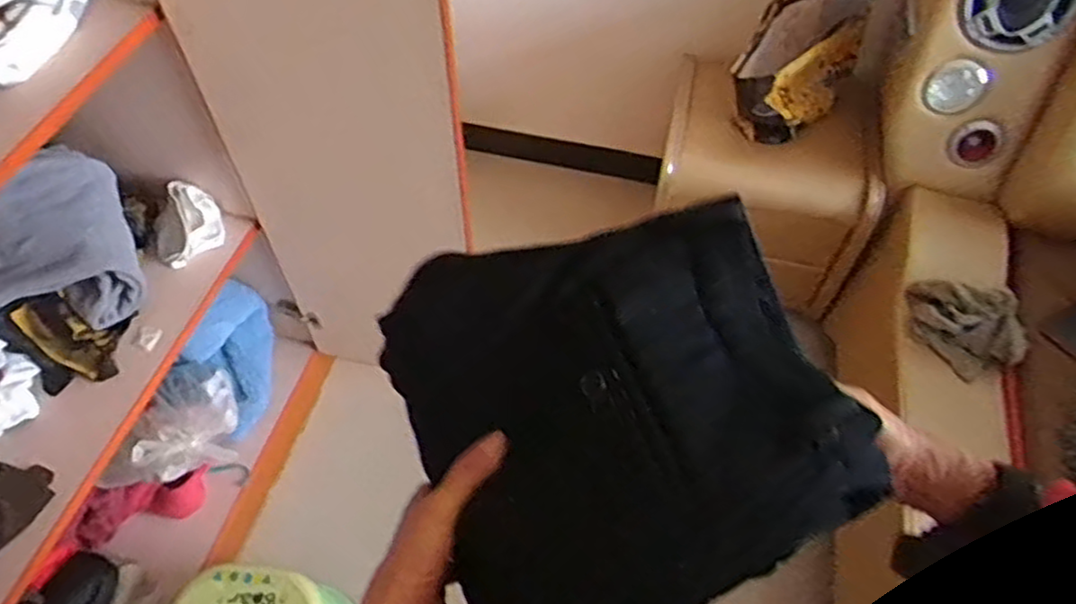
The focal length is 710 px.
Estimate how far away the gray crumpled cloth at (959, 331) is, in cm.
137.1
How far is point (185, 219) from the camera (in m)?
1.251
